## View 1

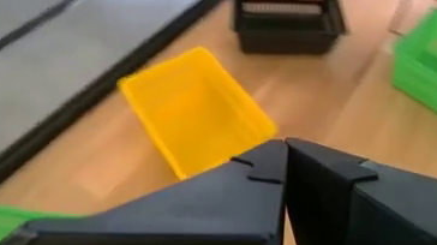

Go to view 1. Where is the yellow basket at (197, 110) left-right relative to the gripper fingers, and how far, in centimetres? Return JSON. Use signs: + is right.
{"right_cm": -6.9}
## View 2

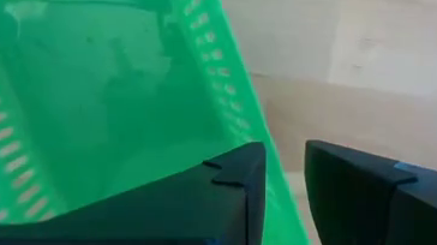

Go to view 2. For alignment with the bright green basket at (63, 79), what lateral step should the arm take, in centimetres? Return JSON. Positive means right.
{"right_cm": -8.7}
